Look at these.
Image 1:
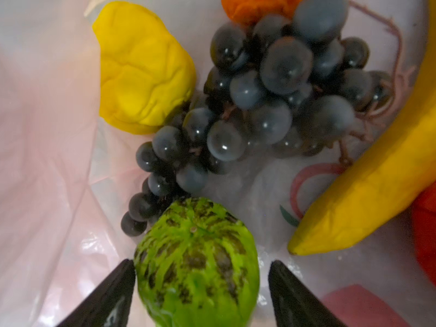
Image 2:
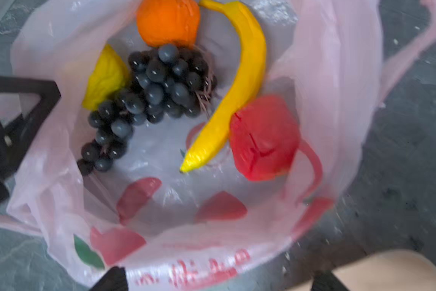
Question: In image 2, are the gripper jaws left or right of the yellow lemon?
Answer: Right.

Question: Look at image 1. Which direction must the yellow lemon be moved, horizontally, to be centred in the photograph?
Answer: Right.

